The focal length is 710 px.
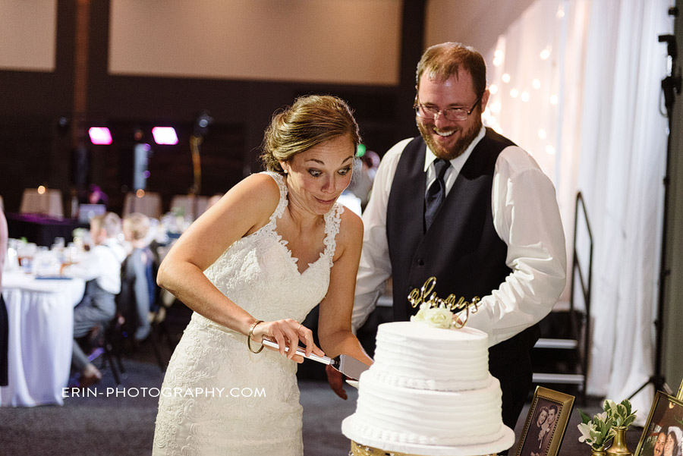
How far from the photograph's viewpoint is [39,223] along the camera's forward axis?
5535 millimetres

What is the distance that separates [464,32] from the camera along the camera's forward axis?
8.66 meters

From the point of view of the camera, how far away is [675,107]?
4.07 metres

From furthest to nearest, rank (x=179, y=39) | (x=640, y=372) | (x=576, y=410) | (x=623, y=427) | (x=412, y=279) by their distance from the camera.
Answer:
(x=179, y=39) → (x=640, y=372) → (x=412, y=279) → (x=576, y=410) → (x=623, y=427)

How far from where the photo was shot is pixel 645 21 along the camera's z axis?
4445 millimetres

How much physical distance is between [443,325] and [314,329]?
4.19 meters

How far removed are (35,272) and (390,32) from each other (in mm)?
7878

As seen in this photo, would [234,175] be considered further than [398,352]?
Yes

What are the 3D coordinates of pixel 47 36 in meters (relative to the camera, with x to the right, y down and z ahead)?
(-2.13, -1.39, 5.19)

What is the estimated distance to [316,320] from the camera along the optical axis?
5512mm

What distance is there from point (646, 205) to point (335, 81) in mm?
7444

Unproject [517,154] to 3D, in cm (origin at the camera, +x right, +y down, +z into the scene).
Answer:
(52, -22, 211)

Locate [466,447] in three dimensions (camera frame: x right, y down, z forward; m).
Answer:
(0.21, 0.36, 1.19)

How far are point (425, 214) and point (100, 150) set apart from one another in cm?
954

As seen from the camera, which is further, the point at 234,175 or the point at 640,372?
the point at 234,175

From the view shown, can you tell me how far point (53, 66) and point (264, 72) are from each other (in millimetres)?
4570

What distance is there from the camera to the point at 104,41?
34.2 feet

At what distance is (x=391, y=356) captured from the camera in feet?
4.07

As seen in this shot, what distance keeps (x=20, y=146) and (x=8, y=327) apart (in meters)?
1.51

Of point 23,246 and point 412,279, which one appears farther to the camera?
point 23,246

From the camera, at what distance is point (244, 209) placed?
1749 millimetres

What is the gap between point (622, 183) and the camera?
4820 mm

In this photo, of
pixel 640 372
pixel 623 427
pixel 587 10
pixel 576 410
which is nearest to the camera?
pixel 623 427
